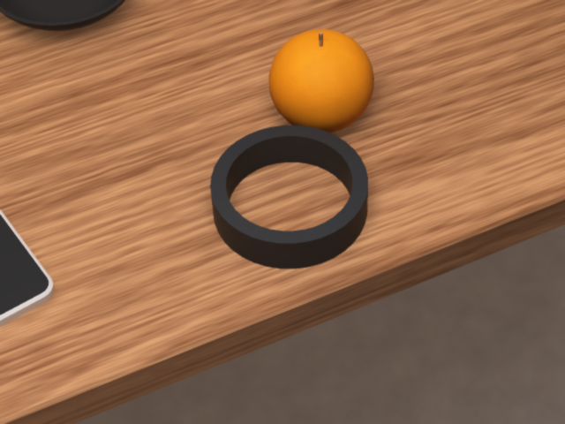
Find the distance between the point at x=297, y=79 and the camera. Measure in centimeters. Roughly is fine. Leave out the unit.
82
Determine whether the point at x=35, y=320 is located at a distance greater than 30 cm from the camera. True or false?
True.
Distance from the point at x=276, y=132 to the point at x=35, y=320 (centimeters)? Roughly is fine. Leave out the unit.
19
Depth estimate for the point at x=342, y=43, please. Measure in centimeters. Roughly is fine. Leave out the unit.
83
